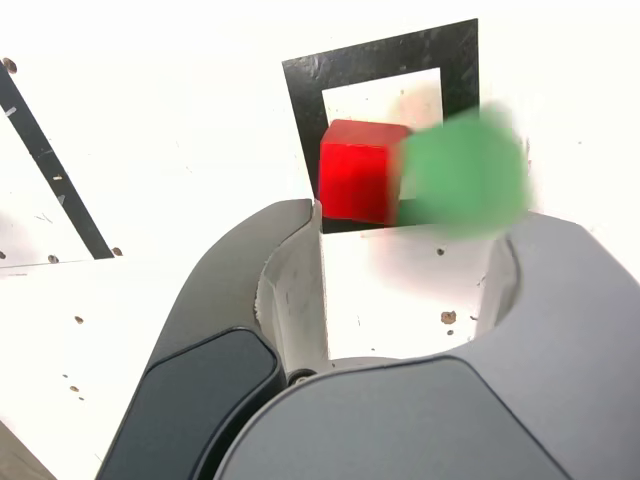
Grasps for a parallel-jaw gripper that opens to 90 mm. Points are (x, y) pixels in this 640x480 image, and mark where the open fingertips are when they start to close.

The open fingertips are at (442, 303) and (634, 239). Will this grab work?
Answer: No

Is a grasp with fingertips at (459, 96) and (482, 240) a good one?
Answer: Yes

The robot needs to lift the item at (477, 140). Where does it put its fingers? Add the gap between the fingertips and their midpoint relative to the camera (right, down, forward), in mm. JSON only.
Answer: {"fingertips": [[438, 248], [482, 94]], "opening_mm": 65, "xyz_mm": [56, -24, 153]}

